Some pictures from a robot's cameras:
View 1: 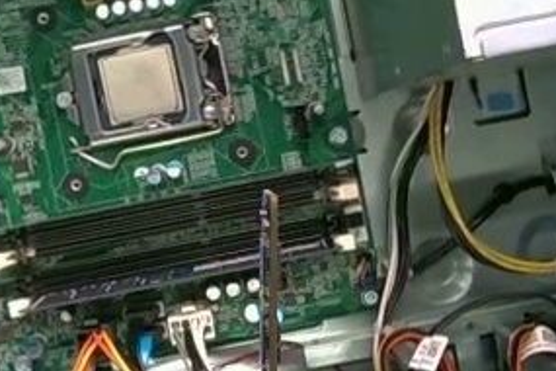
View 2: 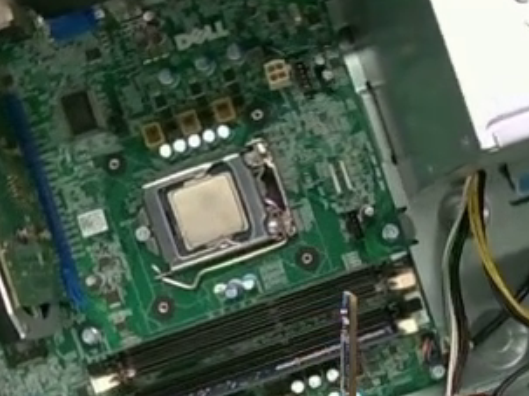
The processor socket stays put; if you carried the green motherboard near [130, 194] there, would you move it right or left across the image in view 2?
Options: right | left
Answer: right
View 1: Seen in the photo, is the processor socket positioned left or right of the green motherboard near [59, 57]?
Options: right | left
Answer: right
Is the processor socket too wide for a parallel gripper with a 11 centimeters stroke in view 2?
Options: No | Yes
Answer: No
